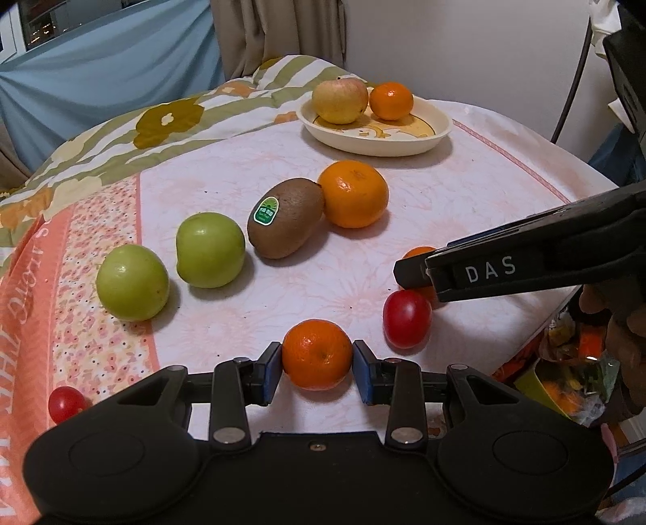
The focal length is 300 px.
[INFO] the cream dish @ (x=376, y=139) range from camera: 0.273 m.
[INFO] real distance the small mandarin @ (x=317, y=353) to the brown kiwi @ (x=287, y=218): 0.103 m.
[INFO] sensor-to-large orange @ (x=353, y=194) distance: 0.214 m.
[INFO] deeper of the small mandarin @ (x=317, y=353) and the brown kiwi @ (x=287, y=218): The brown kiwi.
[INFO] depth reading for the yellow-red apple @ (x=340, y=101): 0.320 m.
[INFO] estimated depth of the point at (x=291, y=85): 0.995 m.
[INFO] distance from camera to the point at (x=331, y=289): 0.208 m.
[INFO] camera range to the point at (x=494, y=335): 0.176 m.
